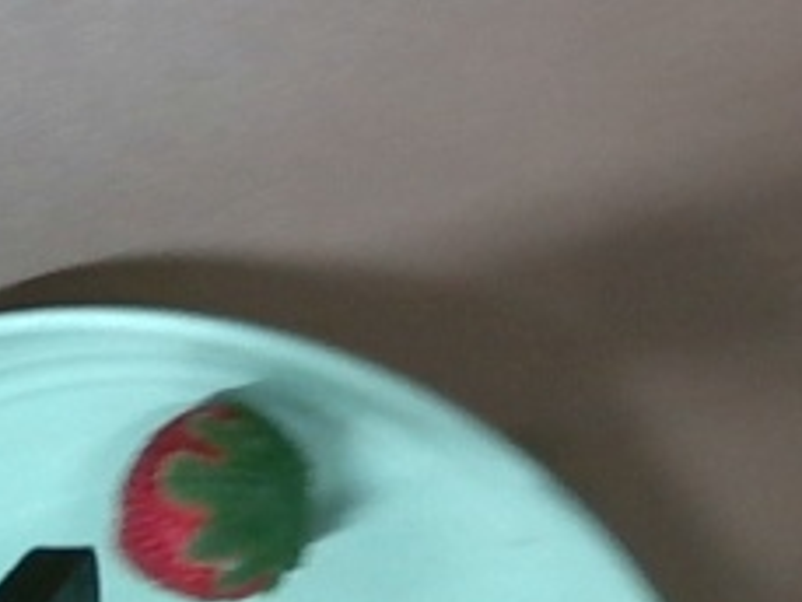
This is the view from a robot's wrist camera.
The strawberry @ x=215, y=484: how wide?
2.8 cm
